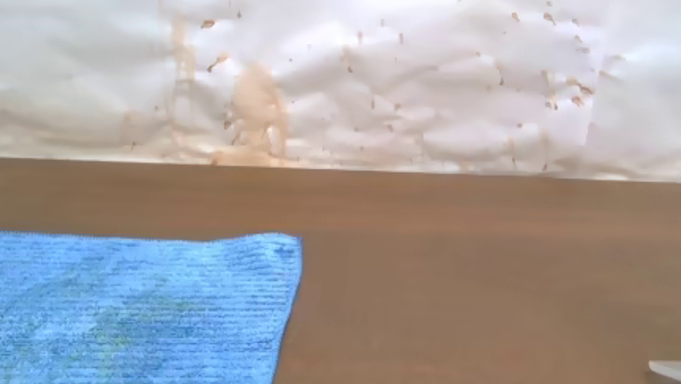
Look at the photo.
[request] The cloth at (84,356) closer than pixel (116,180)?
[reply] Yes
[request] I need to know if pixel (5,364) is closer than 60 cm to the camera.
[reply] Yes
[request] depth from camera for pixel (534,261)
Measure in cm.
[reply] 44.6 cm
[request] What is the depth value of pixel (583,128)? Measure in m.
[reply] 0.593 m
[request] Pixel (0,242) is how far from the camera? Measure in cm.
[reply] 46.0 cm
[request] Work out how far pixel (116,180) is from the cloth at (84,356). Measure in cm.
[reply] 28.4 cm
